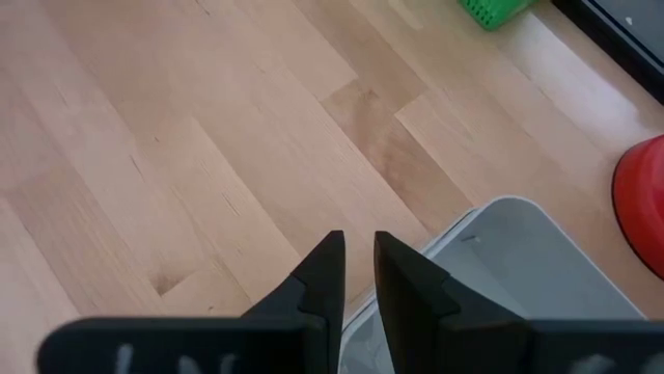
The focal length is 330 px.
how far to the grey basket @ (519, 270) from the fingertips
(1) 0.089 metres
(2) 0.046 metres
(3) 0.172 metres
(3) 0.172 metres
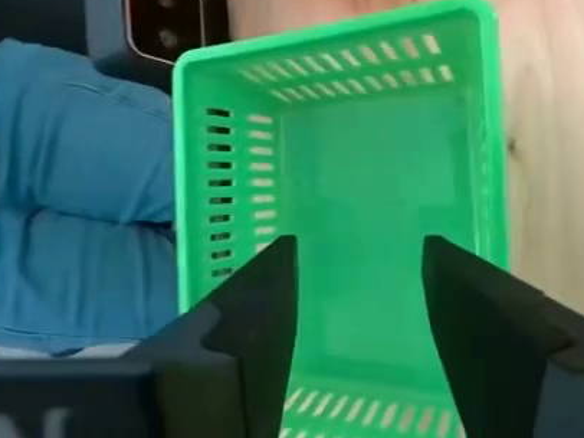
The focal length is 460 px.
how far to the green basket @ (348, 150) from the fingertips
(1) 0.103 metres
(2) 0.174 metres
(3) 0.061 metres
(1) 0.103 metres
